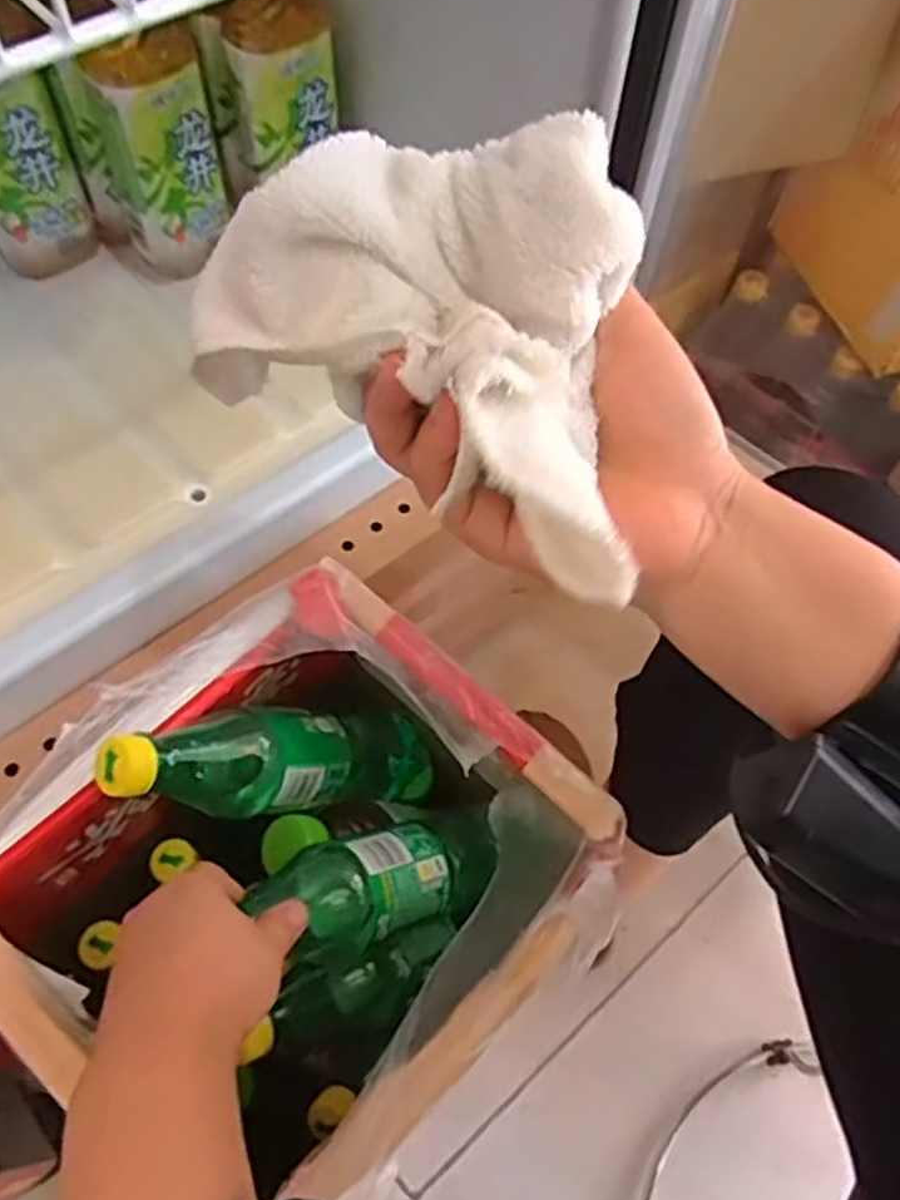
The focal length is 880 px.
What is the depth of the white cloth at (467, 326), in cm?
24.5
